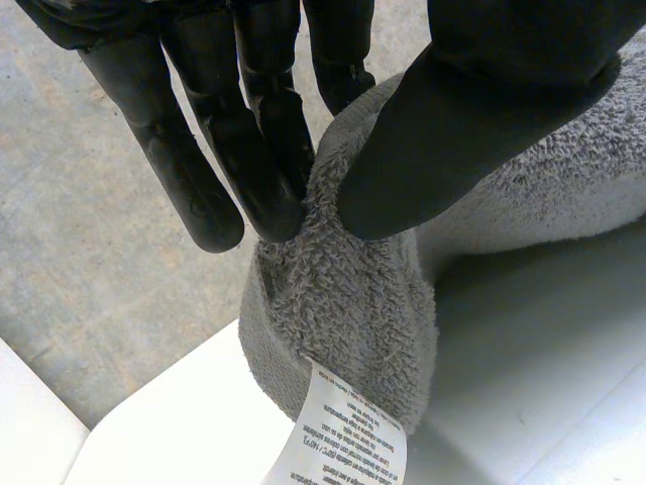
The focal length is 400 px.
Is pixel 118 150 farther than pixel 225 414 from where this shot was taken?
Yes

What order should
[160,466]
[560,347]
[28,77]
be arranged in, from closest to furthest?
[560,347]
[160,466]
[28,77]

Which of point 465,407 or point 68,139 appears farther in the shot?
point 68,139

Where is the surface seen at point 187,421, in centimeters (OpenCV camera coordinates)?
(-16.0, 20.6, 46.2)

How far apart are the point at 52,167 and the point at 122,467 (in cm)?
42.6

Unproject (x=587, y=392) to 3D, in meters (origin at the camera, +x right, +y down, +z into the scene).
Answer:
(0.134, 0.074, 0.199)

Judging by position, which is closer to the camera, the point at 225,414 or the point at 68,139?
the point at 225,414

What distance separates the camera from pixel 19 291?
582 millimetres

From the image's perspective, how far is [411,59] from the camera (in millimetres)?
727

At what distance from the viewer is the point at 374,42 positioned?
702mm

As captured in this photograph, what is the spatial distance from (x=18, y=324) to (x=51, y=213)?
173 millimetres

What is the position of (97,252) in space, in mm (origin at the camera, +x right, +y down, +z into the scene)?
(-349, 10, 606)

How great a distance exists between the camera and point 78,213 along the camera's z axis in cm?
59.4

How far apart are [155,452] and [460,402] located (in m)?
0.370

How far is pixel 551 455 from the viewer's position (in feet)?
0.607

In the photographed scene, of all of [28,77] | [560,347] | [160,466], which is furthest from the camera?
[28,77]

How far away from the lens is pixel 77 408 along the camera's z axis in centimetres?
61.8

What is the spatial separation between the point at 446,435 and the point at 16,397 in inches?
22.78

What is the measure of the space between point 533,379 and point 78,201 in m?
0.630

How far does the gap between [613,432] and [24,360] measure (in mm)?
721

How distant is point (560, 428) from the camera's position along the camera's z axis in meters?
0.192

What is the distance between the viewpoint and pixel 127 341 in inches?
24.82

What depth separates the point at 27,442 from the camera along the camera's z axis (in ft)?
1.602
